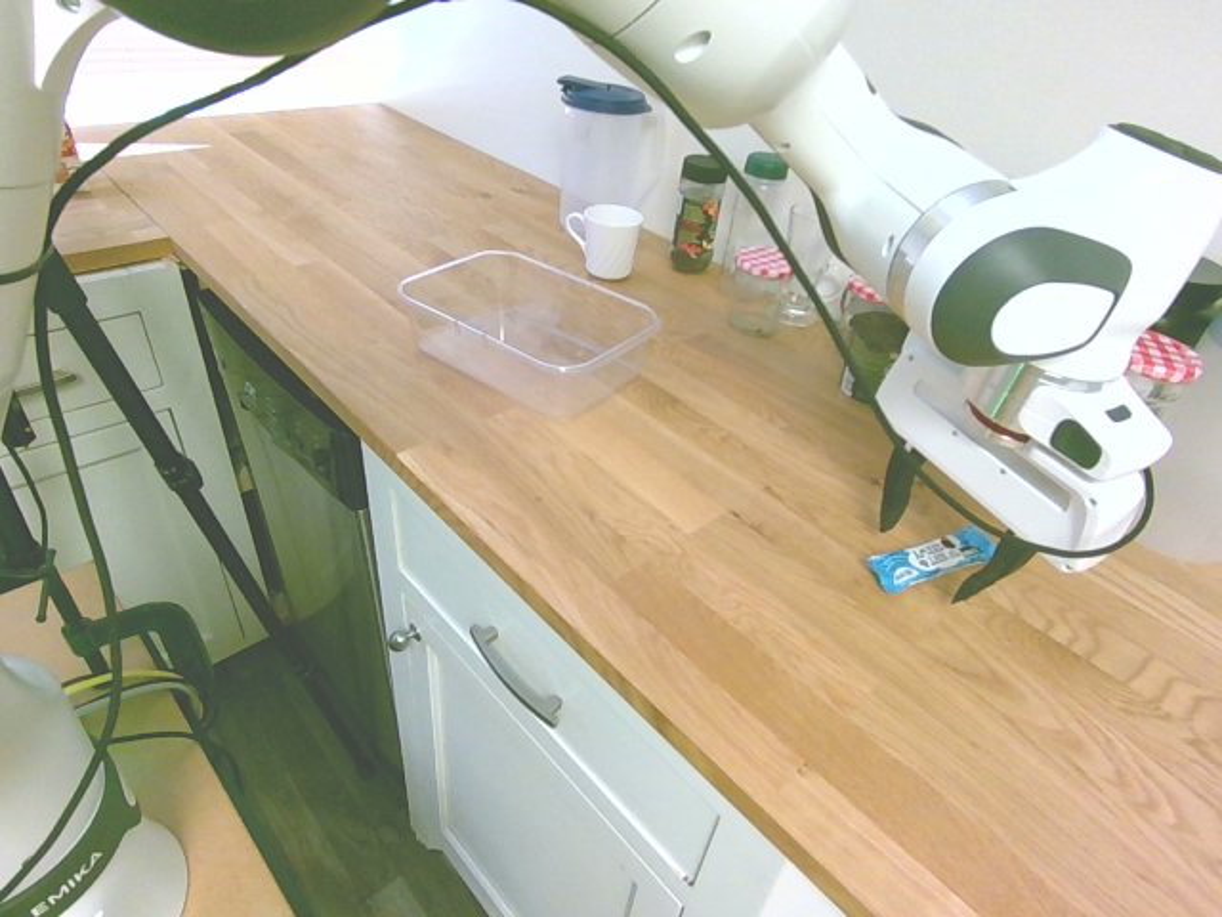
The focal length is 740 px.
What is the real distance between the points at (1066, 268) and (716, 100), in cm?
20.9
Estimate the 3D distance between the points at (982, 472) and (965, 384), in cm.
7.0
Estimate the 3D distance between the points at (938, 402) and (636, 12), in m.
0.40
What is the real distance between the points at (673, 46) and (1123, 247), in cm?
27.5
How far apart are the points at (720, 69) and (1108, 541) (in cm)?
39.4
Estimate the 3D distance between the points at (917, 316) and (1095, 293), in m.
0.09
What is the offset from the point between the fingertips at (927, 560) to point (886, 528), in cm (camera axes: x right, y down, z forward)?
-2.7, -2.5, 1.8
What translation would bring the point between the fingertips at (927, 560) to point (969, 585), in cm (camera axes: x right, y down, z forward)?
1.3, 1.3, -4.6
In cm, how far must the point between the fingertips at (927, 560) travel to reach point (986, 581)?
6.5
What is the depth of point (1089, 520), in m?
0.47
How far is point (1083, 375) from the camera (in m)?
0.45
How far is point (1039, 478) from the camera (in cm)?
50.0
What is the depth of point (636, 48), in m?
0.27
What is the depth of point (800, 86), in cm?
28.9
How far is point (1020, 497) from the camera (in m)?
0.51
